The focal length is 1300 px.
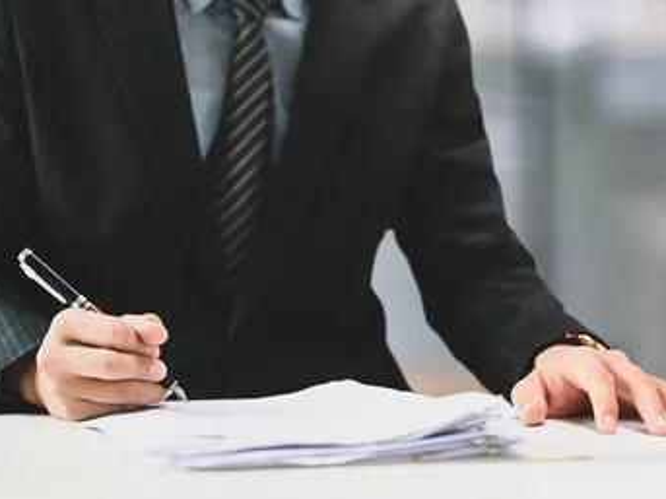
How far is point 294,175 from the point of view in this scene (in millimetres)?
1519

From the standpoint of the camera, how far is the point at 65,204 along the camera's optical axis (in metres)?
1.46

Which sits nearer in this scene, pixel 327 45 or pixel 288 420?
pixel 288 420

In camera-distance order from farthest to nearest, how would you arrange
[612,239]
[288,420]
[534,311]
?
[612,239] > [534,311] > [288,420]

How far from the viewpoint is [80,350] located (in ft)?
3.36

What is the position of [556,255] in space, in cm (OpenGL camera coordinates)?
(52, -1, -302)

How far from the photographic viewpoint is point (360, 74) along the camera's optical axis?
1553 mm

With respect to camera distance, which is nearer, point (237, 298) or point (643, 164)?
point (237, 298)

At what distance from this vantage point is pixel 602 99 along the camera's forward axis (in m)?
3.07

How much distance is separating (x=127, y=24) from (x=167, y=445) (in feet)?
2.40

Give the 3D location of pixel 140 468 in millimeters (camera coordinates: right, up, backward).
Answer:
(-124, -142, -837)

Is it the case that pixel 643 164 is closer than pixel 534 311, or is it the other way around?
pixel 534 311

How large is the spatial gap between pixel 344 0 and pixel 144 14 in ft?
0.84

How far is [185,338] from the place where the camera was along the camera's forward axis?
58.9 inches

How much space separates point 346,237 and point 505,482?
798 mm

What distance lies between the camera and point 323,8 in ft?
5.10

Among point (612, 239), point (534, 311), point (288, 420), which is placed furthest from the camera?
point (612, 239)

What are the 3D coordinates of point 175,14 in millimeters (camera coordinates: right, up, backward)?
(-185, 276, -1520)

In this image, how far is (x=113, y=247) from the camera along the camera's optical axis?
4.84 feet

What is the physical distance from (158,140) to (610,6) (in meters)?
1.88

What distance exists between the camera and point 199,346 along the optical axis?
1.50 metres

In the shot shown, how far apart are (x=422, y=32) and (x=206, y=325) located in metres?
0.46

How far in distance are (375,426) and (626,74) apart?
7.63 ft
